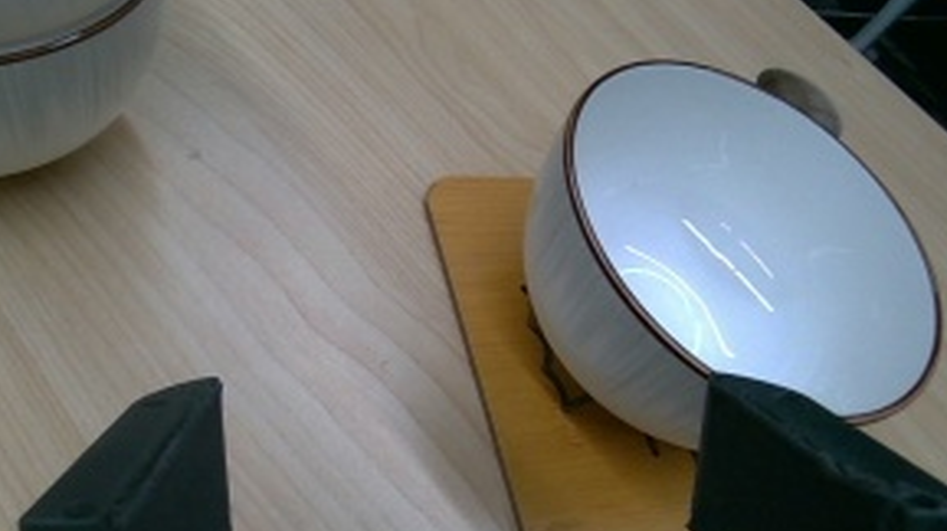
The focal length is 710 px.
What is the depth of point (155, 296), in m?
0.199
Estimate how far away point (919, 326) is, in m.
0.193
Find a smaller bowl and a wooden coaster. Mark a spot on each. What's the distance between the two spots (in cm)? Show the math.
Smaller bowl: pixel (765, 231), depth ≈ 22.8 cm
Wooden coaster: pixel (601, 480), depth ≈ 21.1 cm
Offset in the image plane ≈ 9.7 cm
Depth offset = 22.8 − 21.1 = 1.7 cm
Total distance = √(offset in the image plane² + depth offset²) = √(9.7² + 1.7²) = 9.8 cm
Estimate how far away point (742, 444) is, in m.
0.088
